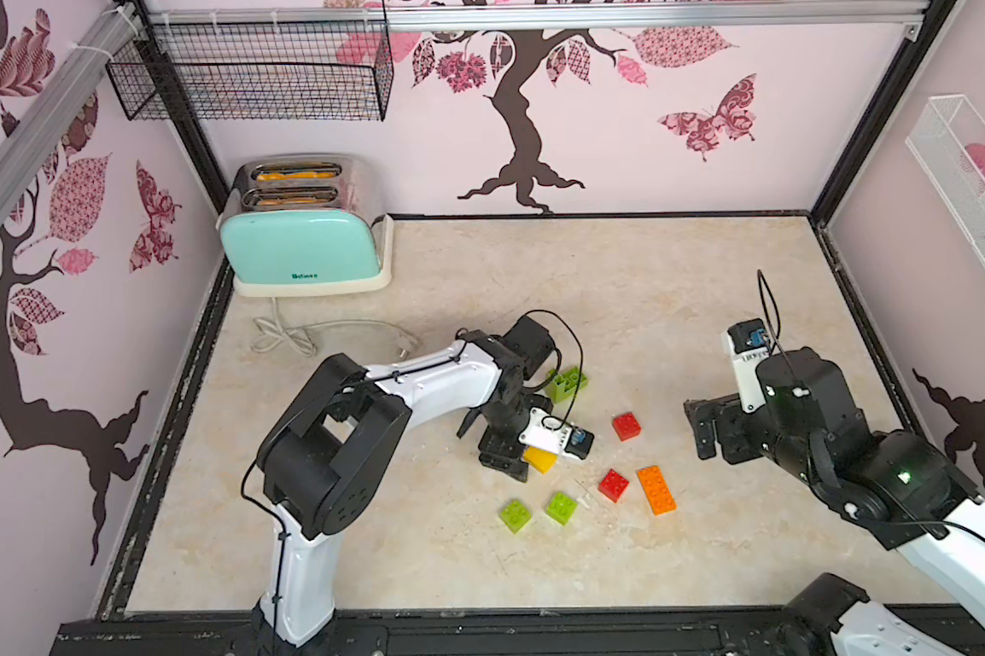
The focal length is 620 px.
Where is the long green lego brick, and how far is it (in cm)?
(563, 388), 95.6 cm
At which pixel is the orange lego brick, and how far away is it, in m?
(660, 498), 0.874 m
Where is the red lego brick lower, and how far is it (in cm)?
(614, 485), 87.2 cm
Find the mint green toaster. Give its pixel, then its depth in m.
(288, 217), 1.006 m
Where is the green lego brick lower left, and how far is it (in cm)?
(515, 515), 85.3 cm
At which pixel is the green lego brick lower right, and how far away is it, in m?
(560, 508), 0.856 m
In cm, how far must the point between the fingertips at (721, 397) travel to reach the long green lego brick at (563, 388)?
26.4
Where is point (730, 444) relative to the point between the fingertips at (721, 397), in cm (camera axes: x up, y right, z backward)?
-2.9, -2.7, 10.0
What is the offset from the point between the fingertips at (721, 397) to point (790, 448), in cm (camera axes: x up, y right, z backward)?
-1.1, -0.1, 18.0
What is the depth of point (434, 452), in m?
0.930
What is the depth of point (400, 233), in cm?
121.7
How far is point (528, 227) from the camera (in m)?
1.225
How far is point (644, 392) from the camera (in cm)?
99.4
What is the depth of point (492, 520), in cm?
86.6
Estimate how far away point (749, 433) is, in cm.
64.4
